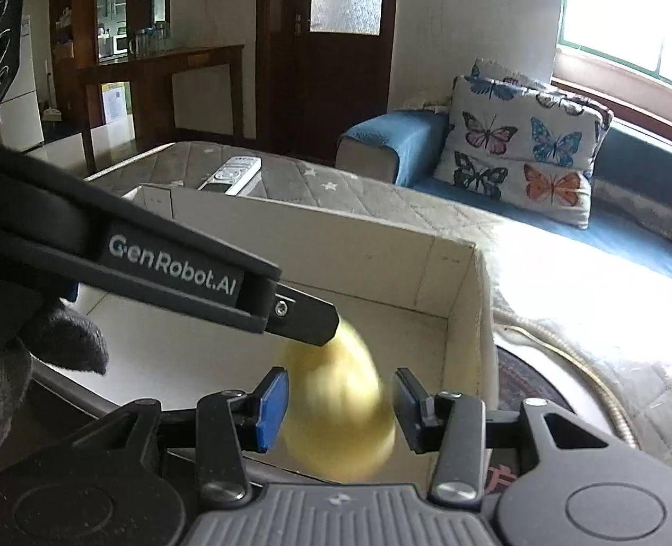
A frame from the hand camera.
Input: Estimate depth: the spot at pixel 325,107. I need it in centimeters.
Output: approximately 221.8 centimeters
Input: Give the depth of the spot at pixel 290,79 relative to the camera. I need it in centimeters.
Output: approximately 226.6 centimeters
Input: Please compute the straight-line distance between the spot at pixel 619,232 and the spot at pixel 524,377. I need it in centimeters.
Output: approximately 136.8 centimeters
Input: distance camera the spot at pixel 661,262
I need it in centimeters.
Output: approximately 107.7 centimeters
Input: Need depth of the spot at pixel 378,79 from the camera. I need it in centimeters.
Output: approximately 186.8 centimeters
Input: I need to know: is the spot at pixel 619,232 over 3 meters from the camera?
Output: no
